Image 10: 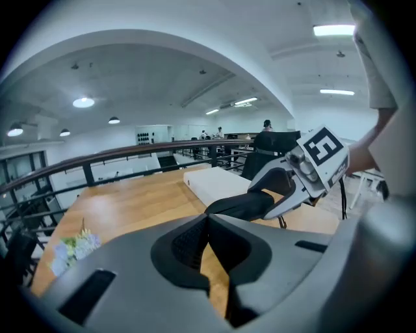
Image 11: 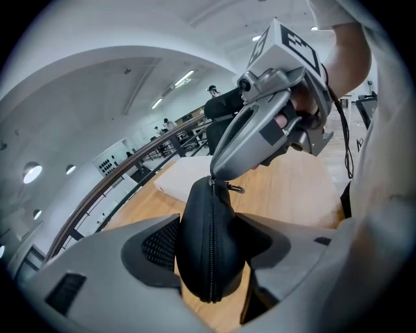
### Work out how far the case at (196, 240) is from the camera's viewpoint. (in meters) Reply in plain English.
The depth is 0.07 m.

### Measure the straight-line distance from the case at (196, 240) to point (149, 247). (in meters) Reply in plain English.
My estimate is 0.04 m.

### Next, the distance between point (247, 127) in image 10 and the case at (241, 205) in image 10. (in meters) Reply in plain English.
About 5.04 m, straight-line.

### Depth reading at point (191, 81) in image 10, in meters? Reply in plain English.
Close to 2.95 m.

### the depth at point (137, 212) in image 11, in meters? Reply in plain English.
It's about 0.42 m away.

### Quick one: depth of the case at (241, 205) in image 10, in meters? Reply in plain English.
The camera is 0.16 m from the case at (241, 205) in image 10.

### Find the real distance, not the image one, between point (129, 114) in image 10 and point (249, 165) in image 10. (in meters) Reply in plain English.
5.80 m or so.

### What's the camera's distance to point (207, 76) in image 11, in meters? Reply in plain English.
Looks like 3.35 m.

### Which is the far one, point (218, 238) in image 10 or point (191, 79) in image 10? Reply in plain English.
Point (191, 79) in image 10 is deeper.

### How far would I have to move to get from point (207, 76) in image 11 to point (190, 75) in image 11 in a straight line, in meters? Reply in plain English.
I'd say 0.68 m.

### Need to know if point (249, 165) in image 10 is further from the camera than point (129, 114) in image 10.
No

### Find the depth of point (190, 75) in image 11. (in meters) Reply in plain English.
Depth: 3.25 m.

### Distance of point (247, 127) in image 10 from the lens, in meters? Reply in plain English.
I'd say 4.43 m.

